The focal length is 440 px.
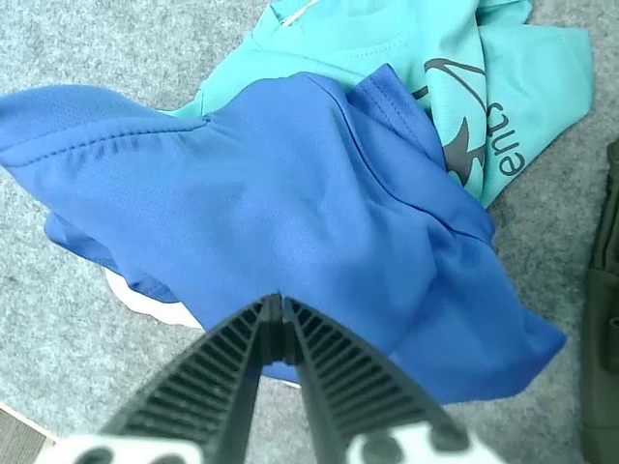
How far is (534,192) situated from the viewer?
250mm

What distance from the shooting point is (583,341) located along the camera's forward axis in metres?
0.240

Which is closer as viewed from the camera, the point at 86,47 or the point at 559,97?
the point at 559,97

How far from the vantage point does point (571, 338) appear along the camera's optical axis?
24.2 cm

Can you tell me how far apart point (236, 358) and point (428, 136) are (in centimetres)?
15.5

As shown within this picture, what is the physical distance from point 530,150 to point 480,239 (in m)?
0.074

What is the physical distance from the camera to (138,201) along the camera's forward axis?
0.154m

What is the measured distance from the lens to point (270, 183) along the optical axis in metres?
0.175

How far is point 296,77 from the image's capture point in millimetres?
207

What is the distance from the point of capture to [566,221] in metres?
0.246

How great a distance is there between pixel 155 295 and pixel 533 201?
21.2 centimetres

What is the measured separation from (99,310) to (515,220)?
0.864ft

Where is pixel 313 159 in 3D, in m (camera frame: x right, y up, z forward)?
(0.002, 0.031, 0.184)

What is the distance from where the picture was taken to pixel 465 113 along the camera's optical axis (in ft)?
0.731

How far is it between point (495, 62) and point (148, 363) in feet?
0.895

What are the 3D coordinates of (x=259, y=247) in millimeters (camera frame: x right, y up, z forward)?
(-18, -6, 163)

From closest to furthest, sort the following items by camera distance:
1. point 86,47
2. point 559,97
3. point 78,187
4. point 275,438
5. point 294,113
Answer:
point 78,187, point 294,113, point 559,97, point 275,438, point 86,47

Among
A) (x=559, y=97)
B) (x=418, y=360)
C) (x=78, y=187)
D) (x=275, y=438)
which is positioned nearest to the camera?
(x=78, y=187)

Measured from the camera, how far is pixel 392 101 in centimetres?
21.6

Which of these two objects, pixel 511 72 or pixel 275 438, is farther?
pixel 275 438

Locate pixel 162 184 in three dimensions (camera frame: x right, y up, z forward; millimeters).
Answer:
(-52, 18, 157)

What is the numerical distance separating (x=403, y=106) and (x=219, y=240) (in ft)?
0.385

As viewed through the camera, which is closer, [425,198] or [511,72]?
[425,198]
